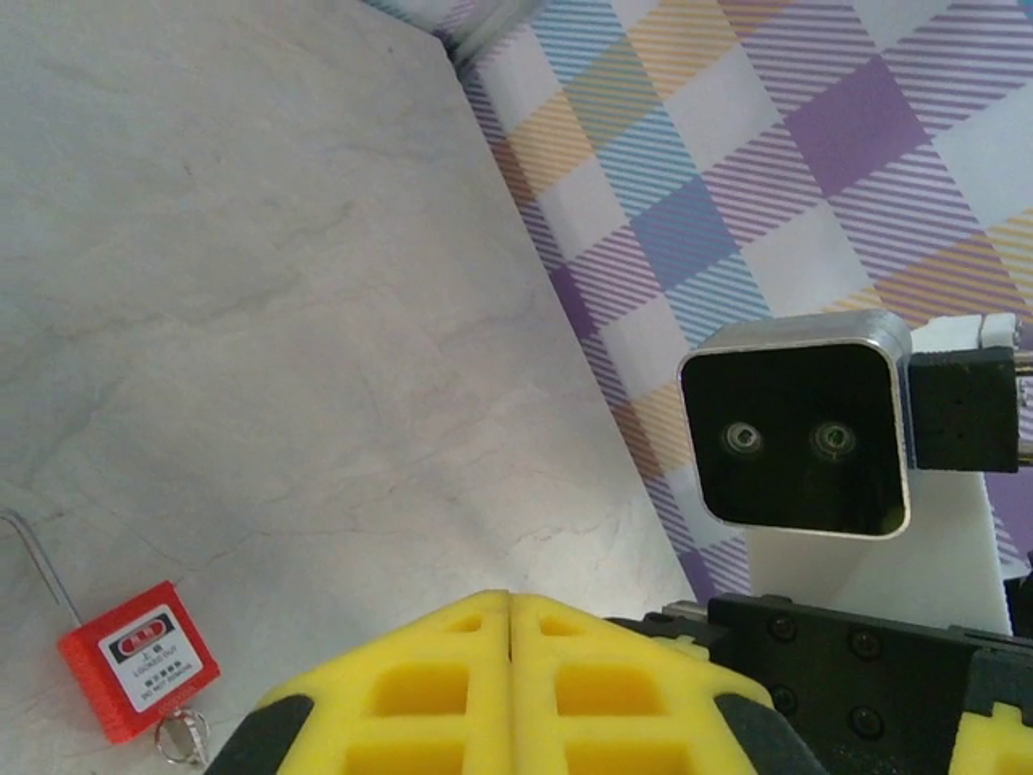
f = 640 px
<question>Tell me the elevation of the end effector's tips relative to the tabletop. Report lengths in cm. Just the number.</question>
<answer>23</answer>
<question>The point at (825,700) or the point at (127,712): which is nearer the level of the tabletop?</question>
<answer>point at (127,712)</answer>
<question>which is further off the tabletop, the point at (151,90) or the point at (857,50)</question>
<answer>point at (857,50)</answer>
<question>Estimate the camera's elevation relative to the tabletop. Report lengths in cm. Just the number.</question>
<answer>30</answer>
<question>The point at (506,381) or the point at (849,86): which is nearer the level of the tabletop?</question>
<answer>point at (506,381)</answer>
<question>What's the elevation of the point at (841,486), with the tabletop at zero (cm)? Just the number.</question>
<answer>26</answer>
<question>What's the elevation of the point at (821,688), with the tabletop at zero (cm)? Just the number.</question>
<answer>24</answer>
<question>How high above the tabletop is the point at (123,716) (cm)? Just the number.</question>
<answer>2</answer>
